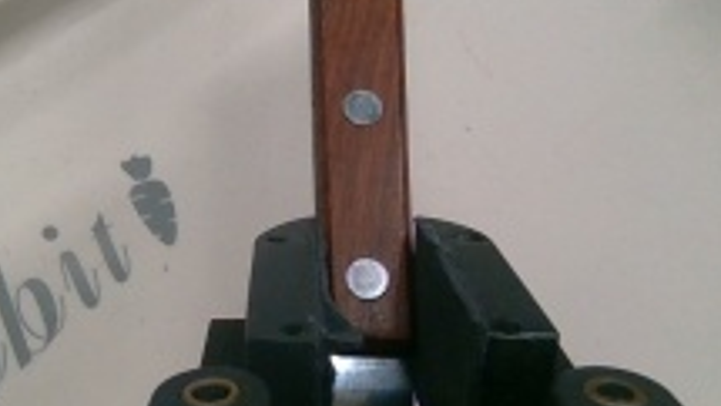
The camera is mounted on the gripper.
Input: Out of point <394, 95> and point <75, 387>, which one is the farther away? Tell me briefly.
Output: Point <75, 387> is the farther one.
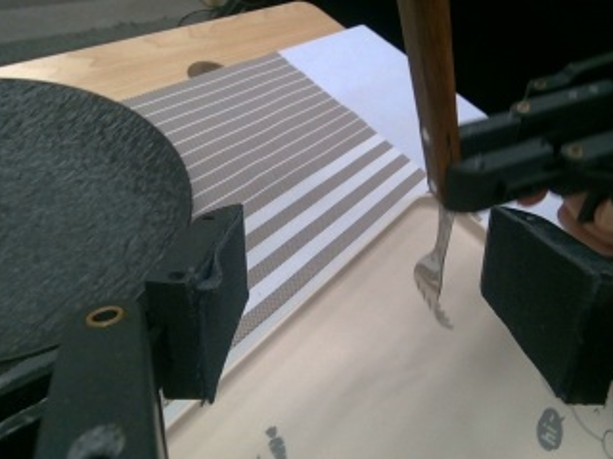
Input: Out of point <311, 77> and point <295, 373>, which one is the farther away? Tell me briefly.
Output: Point <311, 77> is the farther one.
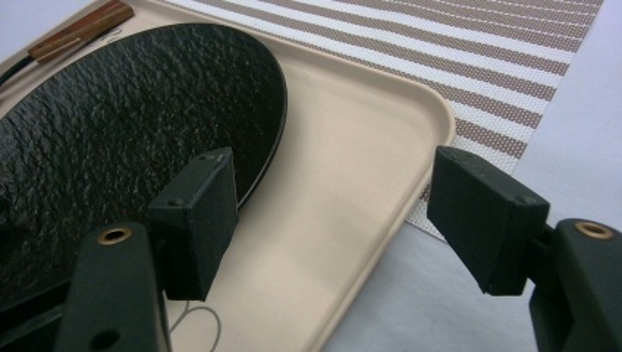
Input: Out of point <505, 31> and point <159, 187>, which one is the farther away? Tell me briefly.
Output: Point <505, 31> is the farther one.
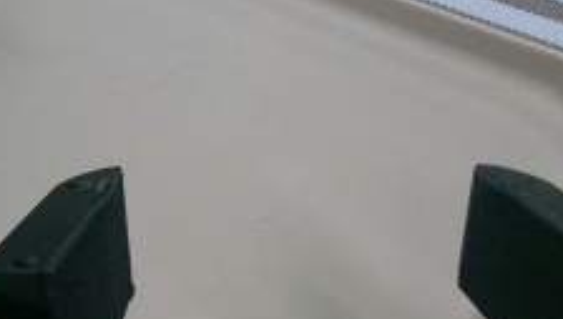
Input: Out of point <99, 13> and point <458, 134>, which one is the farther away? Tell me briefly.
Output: Point <99, 13> is the farther one.
